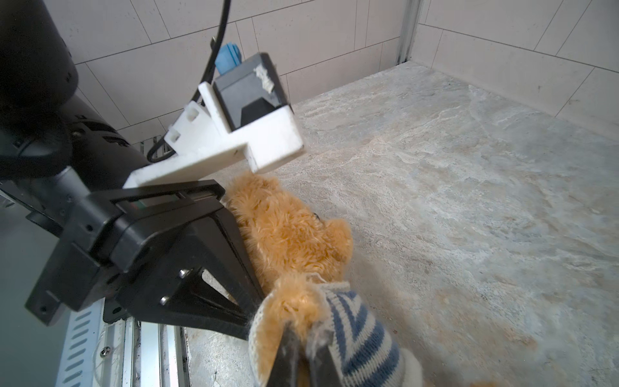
Between the surface at column 237, row 240 and the surface at column 521, row 77, how far is it?

26 inches

Please give distance of the surface at column 74, row 327 from the surface at column 261, row 283.

12 inches

Let me know the depth of the surface at column 74, row 327.

11 inches

If I'm looking through this camera, how far away is the surface at column 482, row 298?

10 inches

Work out how far the surface at column 237, row 240 is from the camera's viewpoint.

6 inches

In this picture, how far from the camera is the surface at column 521, row 77?

18 inches

